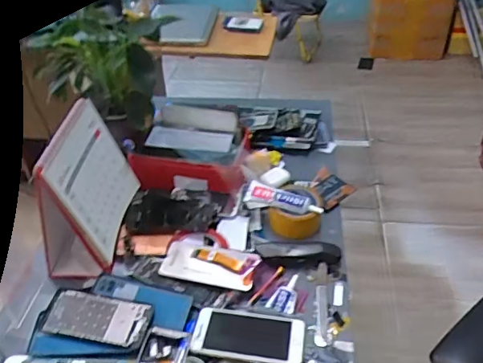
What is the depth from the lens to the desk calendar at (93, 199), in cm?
80.2
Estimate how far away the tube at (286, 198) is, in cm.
85.7
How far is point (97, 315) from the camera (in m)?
0.698
